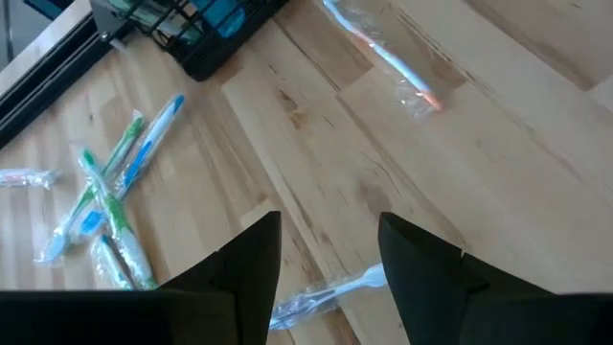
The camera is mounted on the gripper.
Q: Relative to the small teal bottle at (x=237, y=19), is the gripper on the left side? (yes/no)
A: No
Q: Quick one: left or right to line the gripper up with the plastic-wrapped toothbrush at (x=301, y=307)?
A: Left
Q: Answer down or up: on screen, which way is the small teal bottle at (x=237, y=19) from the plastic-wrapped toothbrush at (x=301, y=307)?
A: Up
